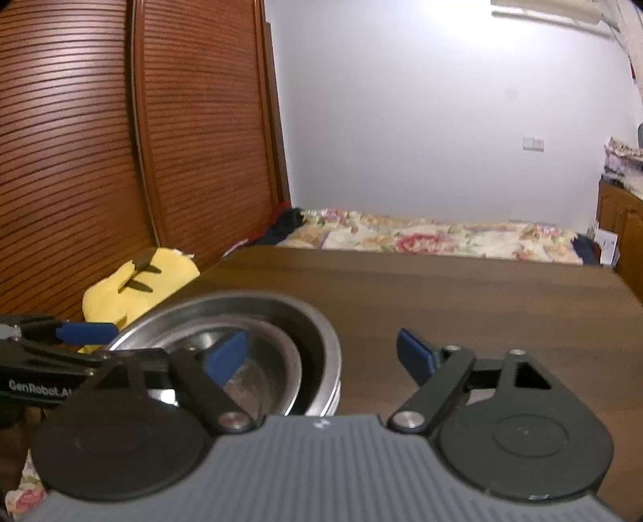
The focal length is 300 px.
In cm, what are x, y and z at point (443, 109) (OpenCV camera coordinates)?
(84.1, -108.5, 177.3)

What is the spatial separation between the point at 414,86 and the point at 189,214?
175.9 cm

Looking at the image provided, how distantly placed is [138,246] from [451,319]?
35.52 inches

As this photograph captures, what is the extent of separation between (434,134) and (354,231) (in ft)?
3.63

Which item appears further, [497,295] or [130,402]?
[497,295]

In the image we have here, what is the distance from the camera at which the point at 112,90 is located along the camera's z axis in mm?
613

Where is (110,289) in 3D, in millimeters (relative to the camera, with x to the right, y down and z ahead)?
(-555, 67, 626)

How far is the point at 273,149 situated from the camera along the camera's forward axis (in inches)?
54.09

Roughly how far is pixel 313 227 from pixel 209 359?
1.33 meters

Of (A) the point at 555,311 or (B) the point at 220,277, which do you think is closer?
(A) the point at 555,311

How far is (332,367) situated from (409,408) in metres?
0.08

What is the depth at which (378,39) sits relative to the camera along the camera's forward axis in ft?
5.63

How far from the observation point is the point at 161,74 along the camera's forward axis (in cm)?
73.4

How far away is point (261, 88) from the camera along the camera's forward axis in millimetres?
1233

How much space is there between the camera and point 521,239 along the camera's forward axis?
3.693 ft

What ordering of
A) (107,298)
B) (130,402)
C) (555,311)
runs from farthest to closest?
(107,298), (555,311), (130,402)

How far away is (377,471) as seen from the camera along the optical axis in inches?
1.69

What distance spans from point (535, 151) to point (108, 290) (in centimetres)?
242.8

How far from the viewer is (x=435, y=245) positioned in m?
1.18

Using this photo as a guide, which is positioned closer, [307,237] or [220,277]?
[220,277]

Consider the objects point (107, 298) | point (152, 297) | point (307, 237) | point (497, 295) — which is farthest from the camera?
point (307, 237)

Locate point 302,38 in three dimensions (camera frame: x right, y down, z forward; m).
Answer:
(-0.179, -1.840, 1.915)

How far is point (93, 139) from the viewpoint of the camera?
0.60 metres
